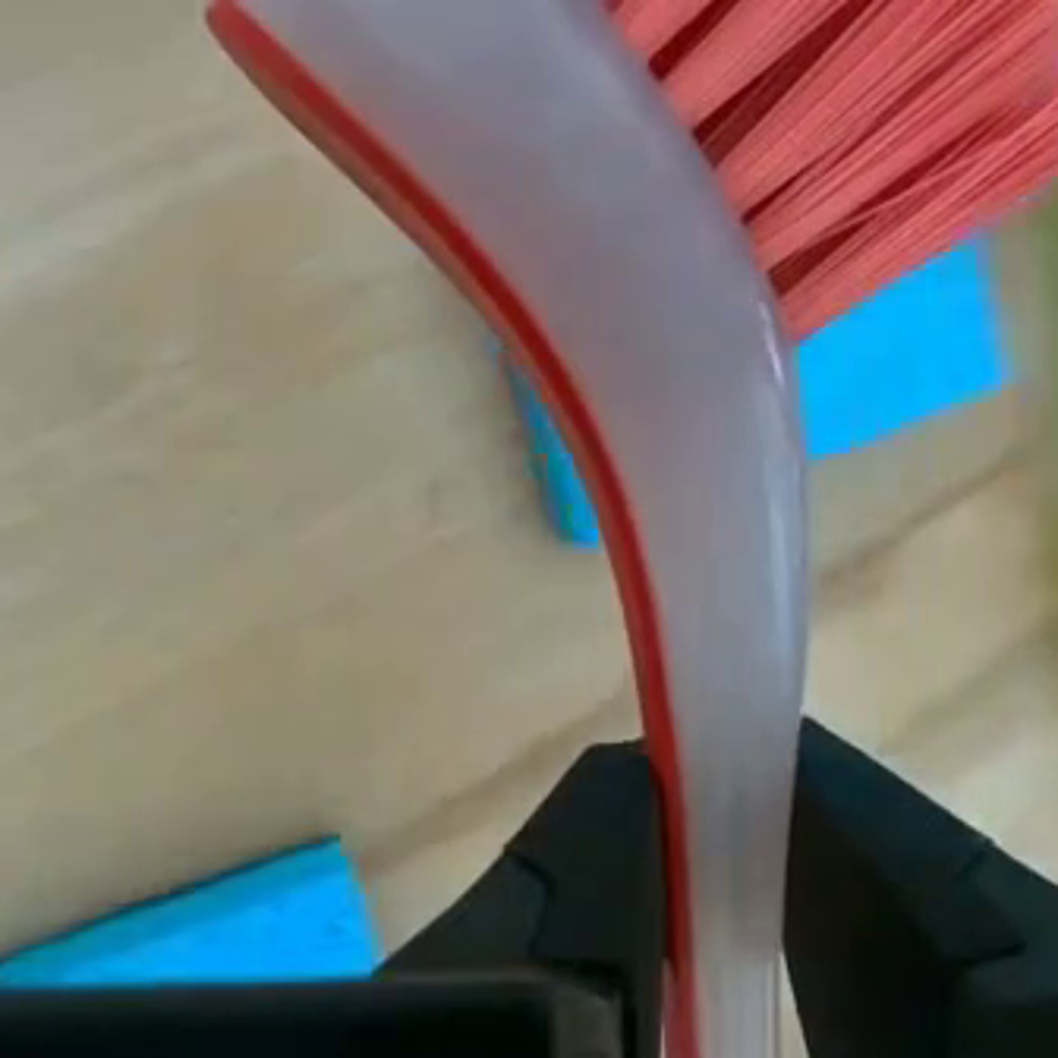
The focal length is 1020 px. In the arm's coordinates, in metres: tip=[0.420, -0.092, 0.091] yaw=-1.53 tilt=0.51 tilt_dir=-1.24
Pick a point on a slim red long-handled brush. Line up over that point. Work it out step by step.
Slim red long-handled brush: at (691, 410)
Going straight down, the gripper lands at: (427, 590)
Error right in the picture ~ -0.007 m, after correcting for the viewing angle (in raw pixels, the point is right of the landing spot)
Error up in the picture ~ 0.037 m
Picture right, in the arm's axes = (cos(yaw), sin(yaw)) = (cos(-1.53), sin(-1.53)) = (0.041, -0.999)
Picture up, in the arm's axes = (-sin(yaw), cos(yaw)) = (0.999, 0.041)
Move = error right * picture right + error up * picture up = -0.007 * (0.041, -0.999) + 0.037 * (0.999, 0.041) = (0.037, 0.009) m
Target = tip + move = (0.420, -0.092) + (0.037, 0.009) = (0.457, -0.083) m
Length of the move = sqrt(0.037**2 + 0.009**2) = 0.038 m
Lined up already (within 0.02 m)? 0.038 >= 0.02, so no
